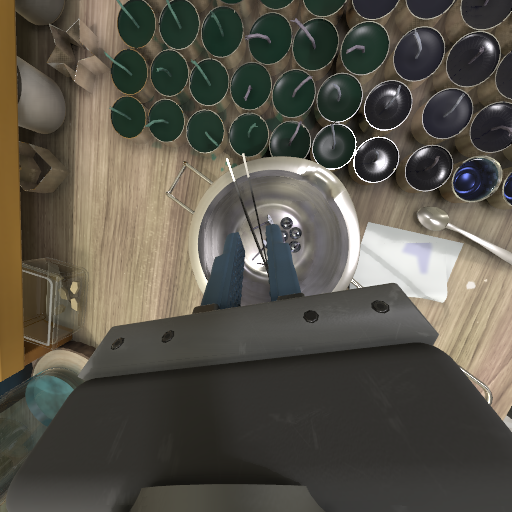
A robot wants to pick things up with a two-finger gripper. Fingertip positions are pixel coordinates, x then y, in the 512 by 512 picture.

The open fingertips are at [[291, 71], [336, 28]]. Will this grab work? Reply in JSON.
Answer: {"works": false, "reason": "slips"}

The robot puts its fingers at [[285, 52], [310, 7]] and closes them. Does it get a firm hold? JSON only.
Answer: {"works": true}

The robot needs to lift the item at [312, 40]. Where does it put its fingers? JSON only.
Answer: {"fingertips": [[293, 51], [315, 20]]}

